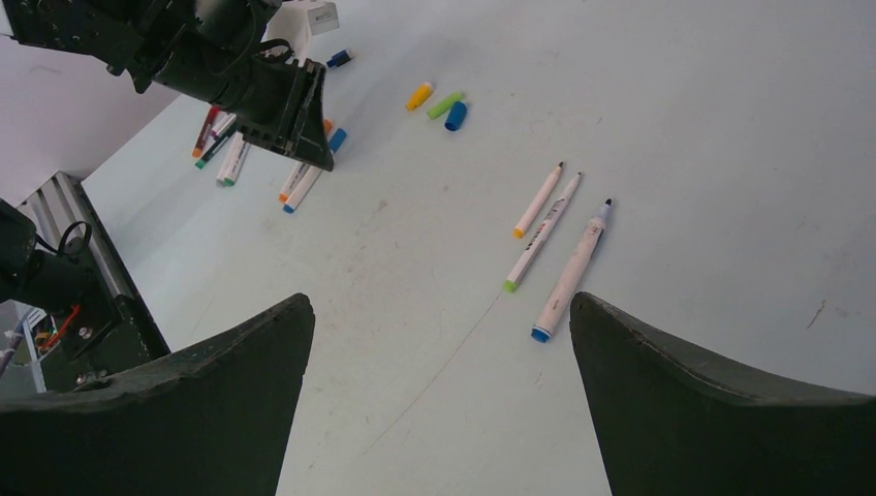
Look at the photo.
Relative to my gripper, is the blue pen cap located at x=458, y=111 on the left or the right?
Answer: Right.
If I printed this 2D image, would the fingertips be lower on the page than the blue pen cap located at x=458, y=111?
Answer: Yes.
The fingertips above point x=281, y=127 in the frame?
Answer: No.
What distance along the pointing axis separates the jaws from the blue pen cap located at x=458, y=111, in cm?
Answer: Roughly 35 cm.
